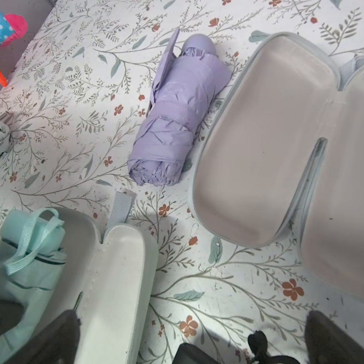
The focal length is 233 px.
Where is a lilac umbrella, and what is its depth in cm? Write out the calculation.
Location: (175, 115)
Opposite edges: (143, 184), (209, 38)
Span in pixels = √((209 - 143)² + (184 - 38)²) = 160 px
Real span ≈ 17.1 cm
Distance from the camera = focal length · real span / span in pixels = 233 · 17.1 / 160 = 24.9 cm
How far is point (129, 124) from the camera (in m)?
0.318
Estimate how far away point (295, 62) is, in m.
0.219
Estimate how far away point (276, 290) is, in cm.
18.2
